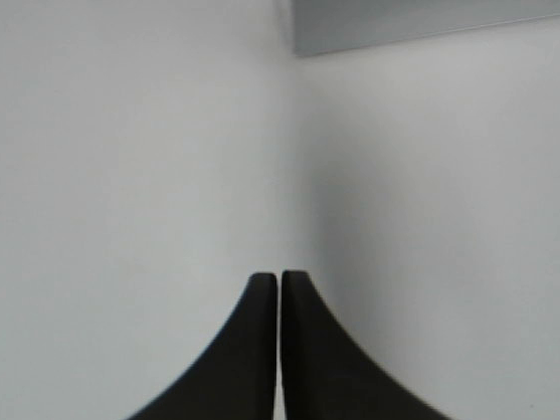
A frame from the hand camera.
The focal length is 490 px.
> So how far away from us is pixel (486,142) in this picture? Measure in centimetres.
In this image, the depth of pixel (486,142) is roughly 35.8 cm.
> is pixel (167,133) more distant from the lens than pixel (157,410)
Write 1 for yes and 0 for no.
1
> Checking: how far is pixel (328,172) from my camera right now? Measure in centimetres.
The range from the camera to pixel (328,172) is 36.2 cm.
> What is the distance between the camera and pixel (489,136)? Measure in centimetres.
The depth at pixel (489,136) is 35.8 cm.
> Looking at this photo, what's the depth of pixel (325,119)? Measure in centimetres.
The range from the camera to pixel (325,119) is 36.2 cm.
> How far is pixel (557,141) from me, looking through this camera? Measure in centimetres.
Pixel (557,141) appears at a camera distance of 35.6 cm.
